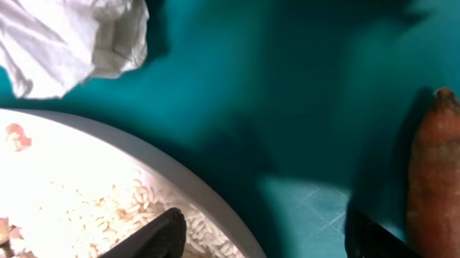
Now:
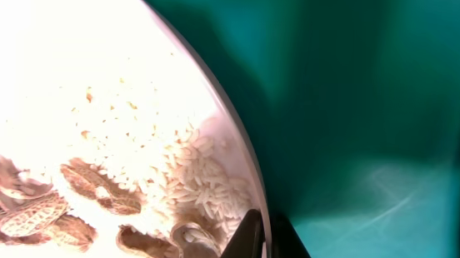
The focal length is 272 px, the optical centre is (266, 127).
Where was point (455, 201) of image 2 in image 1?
[398, 200]
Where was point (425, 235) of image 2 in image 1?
hidden
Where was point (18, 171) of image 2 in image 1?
out of view
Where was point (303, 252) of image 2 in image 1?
on the gripper
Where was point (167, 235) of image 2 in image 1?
hidden
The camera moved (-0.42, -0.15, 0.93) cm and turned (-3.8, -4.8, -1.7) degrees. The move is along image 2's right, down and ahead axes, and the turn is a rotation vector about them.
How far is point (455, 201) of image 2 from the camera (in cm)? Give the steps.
Match in image 1: (398, 200)
Lens distortion: small
Without the rotation = (398, 200) rotated by (3.8, 4.8, 1.7) degrees = (423, 188)
Shift in x = 423 - 455 = -32 px
Pixels from centre = 423 - 266 = 157 px
Depth = (focal length * move right - pixels from centre * move ahead) / shift = (272 * (-0.42) - 157 * 0.93) / (-32) = (-114.24 - 146.01) / (-32) = -260.25 / (-32) = 8.1 cm
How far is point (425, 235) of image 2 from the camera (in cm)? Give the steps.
Match in image 1: hidden, so can't triangulate
Depth by eye ≈ 8.5 cm
